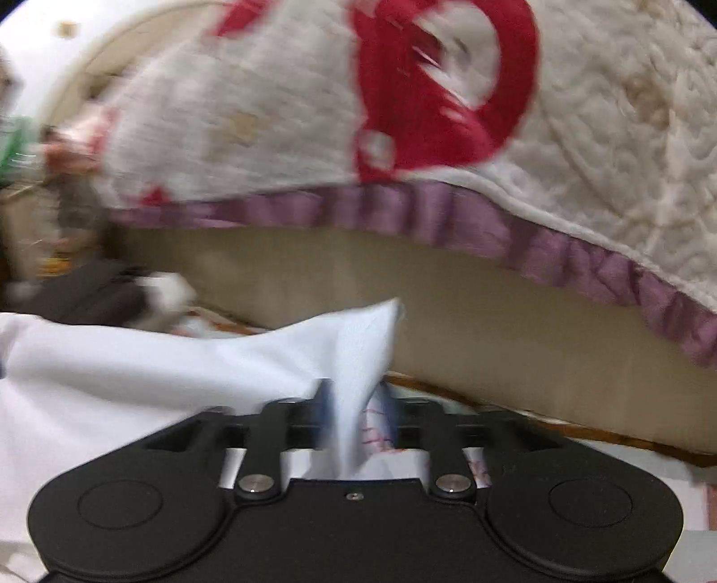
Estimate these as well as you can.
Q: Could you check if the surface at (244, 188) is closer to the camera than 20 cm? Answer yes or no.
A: no
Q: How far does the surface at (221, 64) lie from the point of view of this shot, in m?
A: Maybe 0.341 m.
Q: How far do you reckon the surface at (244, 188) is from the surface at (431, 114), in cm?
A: My estimate is 26.3 cm.
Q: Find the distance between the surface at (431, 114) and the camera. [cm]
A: Somewhere near 21.8 cm.
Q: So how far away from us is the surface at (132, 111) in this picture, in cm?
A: 51.8 cm, roughly.
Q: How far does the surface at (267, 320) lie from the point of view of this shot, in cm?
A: Close to 51.1 cm.
